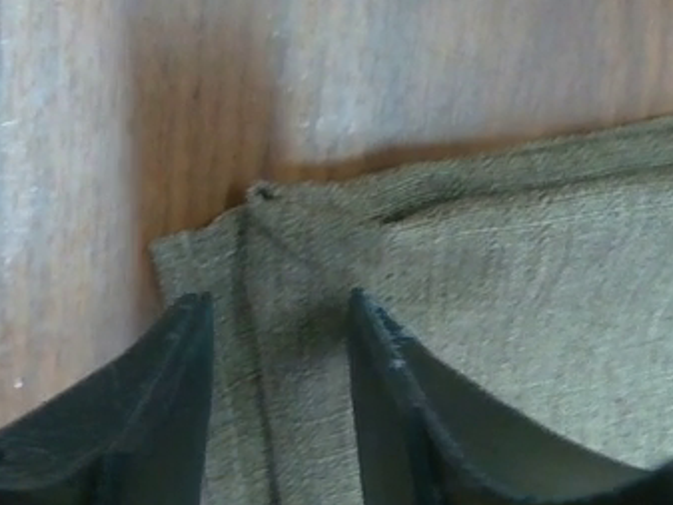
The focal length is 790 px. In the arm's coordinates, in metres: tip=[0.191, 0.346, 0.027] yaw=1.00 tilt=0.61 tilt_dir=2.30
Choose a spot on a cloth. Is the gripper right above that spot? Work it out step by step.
Cloth: pixel (672, 284)
Where the gripper would land: (271, 295)
Gap right in the image ≈ 0.088 m
Gap up in the image ≈ -0.004 m
Image right, in the arm's axes = (cos(yaw), sin(yaw)) = (cos(1.00), sin(1.00)) = (0.540, 0.841)
Image up, in the arm's axes = (-sin(yaw), cos(yaw)) = (-0.841, 0.540)
Move = gap right × image right + gap up × image up = 0.088 × (0.540, 0.841) + (-0.004) × (-0.841, 0.540) = (0.051, 0.072) m
Goal = tip + move = (0.191, 0.346) + (0.051, 0.072) = (0.242, 0.418) m
Distance to move = √(0.051² + 0.072²) = 0.088 m
Lined up (within 0.02 m)? 0.088 ≥ 0.02, so no
